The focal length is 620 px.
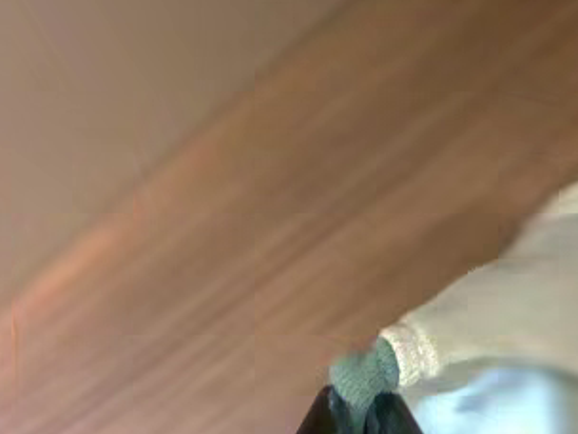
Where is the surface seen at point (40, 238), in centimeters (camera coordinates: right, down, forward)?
(-15.3, 1.3, 41.0)

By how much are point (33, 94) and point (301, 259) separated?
16.8 centimetres

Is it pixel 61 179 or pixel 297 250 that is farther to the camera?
pixel 61 179

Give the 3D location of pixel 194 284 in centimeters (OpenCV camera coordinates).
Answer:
(-5.1, 3.7, 35.8)

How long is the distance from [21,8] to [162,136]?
0.375ft

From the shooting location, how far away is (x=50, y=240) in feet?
1.36

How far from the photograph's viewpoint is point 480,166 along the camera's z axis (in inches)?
11.83

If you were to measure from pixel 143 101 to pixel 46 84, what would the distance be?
5.5 cm

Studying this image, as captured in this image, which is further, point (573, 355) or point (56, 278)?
point (56, 278)

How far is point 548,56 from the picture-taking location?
1.008ft

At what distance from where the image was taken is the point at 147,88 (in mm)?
373

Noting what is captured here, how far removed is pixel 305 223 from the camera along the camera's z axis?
0.34 meters

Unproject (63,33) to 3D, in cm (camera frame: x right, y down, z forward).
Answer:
(-11.4, -9.5, 32.9)

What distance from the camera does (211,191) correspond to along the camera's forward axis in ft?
1.25

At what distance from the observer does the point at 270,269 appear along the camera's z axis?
13.26 inches

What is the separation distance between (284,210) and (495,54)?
145 millimetres

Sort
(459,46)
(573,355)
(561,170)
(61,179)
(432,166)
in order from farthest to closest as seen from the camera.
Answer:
(61,179) → (459,46) → (432,166) → (561,170) → (573,355)

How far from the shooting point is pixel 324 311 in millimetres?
311

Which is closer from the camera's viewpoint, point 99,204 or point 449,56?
point 449,56

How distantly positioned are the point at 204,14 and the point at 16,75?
0.10m

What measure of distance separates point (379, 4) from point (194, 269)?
0.20 m

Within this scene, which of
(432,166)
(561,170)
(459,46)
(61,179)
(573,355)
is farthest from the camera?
(61,179)

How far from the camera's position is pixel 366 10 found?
1.258 ft
